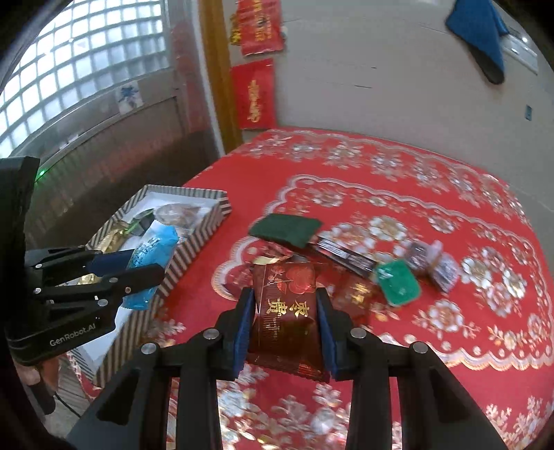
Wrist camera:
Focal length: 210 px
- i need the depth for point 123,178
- Around 453 mm.
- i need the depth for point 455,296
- Around 191 mm.
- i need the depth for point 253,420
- Around 134 mm.
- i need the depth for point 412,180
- Around 371 mm.
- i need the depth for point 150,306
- Around 203 mm.
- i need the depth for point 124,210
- Around 339 mm.
